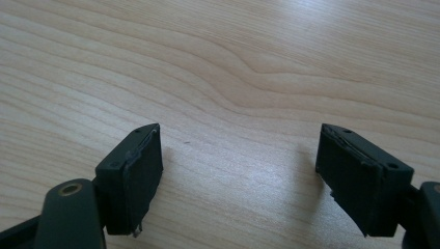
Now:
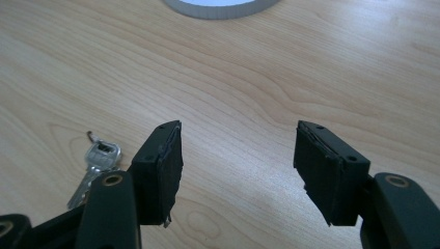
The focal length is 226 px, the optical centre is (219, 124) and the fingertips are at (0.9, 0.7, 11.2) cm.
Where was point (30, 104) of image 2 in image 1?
out of view
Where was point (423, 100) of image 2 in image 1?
[422, 54]
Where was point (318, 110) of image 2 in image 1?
[293, 82]
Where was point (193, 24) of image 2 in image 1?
out of view
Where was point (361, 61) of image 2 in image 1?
[334, 12]
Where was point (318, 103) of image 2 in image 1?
[291, 72]
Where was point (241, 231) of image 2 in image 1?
out of view
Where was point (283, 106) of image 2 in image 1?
[244, 81]
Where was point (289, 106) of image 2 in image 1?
[252, 80]
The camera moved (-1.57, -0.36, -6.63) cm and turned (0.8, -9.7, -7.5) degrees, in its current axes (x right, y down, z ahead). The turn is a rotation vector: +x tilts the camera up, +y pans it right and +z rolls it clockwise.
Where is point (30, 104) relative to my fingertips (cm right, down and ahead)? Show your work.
Same point in image 1: out of view, so can't triangulate
Estimated depth: about 21.1 cm
Right of the camera: about -17.8 cm
Down from the camera: about -1.9 cm
Offset = (right, down, depth) - fingertips = (-17.8, -1.9, 21.1) - (0.9, 0.7, 11.2) = (-18.7, -2.6, 9.9) cm
Would the fingertips close on that exact spot? no
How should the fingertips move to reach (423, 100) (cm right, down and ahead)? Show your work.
Same point in image 1: (422, 54)
Lens distortion: small
Corrected for the turn = (422, 54) rotated by (-0.8, 9.7, 7.5) degrees = (513, 79)
Disparity in x = 513 - 423 = 90 px
Pixels from centre = 513 - 219 = 294 px
Depth = (focal length * move right - pixels from centre * move ahead) / disparity = (226 * (-1.57) - 294 * (-6.63)) / 90 = (-354.82 - (-1949.22)) / 90 = 1594.4 / 90 = 17.7 cm
Right of the camera = (x - centre x) * depth / focal length = (423 - 219) * 17.7 / 226 = 16.0 cm
Down from the camera = (y - centre y) * depth / focal length = (100 - 124) * 17.7 / 226 = -1.9 cm
Offset = (right, down, depth) - fingertips = (16.0, -1.9, 17.7) - (0.9, 0.7, 11.2) = (15.1, -2.6, 6.5) cm
Would the fingertips close on that exact spot? no
